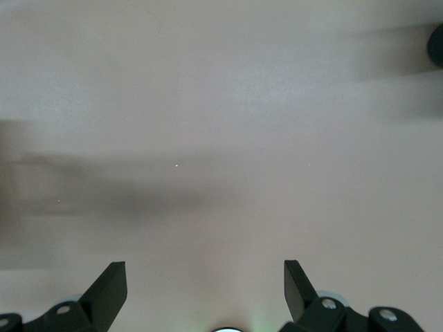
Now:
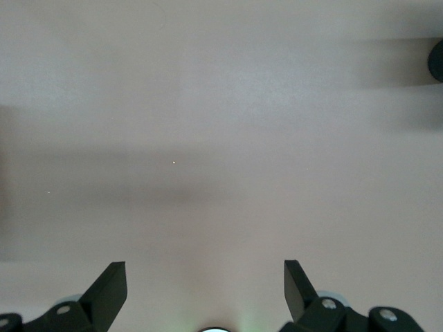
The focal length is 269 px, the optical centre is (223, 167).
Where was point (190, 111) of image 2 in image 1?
[189, 114]
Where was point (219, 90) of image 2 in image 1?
[217, 92]
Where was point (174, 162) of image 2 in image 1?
[176, 165]
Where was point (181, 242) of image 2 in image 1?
[188, 244]
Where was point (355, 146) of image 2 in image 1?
[357, 139]
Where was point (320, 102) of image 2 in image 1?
[318, 96]
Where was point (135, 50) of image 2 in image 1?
[132, 58]
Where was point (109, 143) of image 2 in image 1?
[112, 150]
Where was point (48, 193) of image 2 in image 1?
[58, 201]
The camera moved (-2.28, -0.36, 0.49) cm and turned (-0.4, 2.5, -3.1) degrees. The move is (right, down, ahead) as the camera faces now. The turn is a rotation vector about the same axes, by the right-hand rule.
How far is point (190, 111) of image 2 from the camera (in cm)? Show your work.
Match in image 1: (189, 114)
Lens distortion: small
With the camera's turn undone = (189, 114) rotated by (0.4, -2.5, 3.1) degrees = (180, 110)
Shift in x = 180 - 190 = -10 px
Pixels from centre = 180 - 223 = -43 px
Depth = (focal length * move right - pixels from centre * move ahead) / shift = (269 * (-2.28) - (-43) * 0.49) / (-10) = (-613.32 - (-21.07)) / (-10) = -592.25 / (-10) = 59.2 cm
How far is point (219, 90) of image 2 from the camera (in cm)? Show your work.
Match in image 1: (217, 92)
Lens distortion: small
With the camera's turn undone = (217, 92) rotated by (0.4, -2.5, 3.1) degrees = (209, 89)
Shift in x = 209 - 219 = -10 px
Pixels from centre = 209 - 223 = -14 px
Depth = (focal length * move right - pixels from centre * move ahead) / shift = (269 * (-2.28) - (-14) * 0.49) / (-10) = (-613.32 - (-6.86)) / (-10) = -606.46 / (-10) = 60.6 cm
